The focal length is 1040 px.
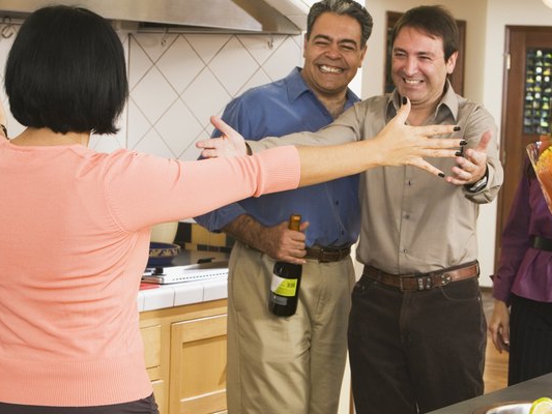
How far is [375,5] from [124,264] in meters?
6.59

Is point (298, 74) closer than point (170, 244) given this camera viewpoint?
Yes

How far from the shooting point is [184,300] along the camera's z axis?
3.64m

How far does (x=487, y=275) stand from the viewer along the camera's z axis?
30.6 feet

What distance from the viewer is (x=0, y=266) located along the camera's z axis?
195cm

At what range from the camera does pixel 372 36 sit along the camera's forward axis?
8.04m

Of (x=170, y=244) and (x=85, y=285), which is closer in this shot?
(x=85, y=285)

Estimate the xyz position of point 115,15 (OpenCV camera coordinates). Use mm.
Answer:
(-582, -697, 3792)

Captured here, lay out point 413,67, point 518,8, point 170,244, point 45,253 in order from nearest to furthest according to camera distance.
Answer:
point 45,253
point 413,67
point 170,244
point 518,8

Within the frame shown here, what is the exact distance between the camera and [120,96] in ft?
6.43

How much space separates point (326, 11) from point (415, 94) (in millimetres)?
467

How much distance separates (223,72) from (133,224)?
8.04 feet

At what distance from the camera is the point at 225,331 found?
382 cm

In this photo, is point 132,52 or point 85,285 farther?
point 132,52

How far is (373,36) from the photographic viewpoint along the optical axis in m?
8.21

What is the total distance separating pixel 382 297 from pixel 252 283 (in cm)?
42

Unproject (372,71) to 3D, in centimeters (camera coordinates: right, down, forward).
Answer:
(76, -107, 826)

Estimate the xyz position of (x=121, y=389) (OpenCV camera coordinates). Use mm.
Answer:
(-292, 346, 1978)

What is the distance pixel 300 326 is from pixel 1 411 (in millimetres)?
1343

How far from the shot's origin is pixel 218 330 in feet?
12.4

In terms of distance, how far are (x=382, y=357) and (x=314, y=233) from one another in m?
0.43

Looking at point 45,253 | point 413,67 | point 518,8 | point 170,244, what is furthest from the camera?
point 518,8

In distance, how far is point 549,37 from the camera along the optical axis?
8.96 metres
